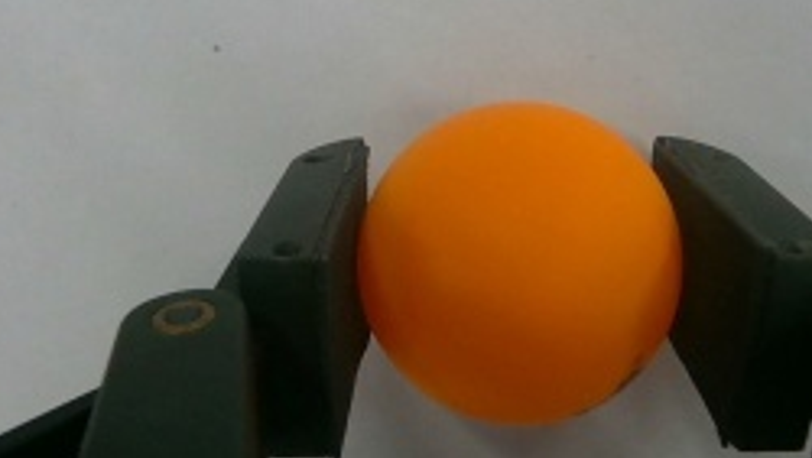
### Planning a pinch grasp: is the orange ball at (521,241) narrower than the 0.029 m finger gap?
Options: No | Yes
No

### Estimate depth: the orange ball at (521,241).
Options: 0.22 m | 0.05 m | 0.08 m | 0.14 m
0.08 m

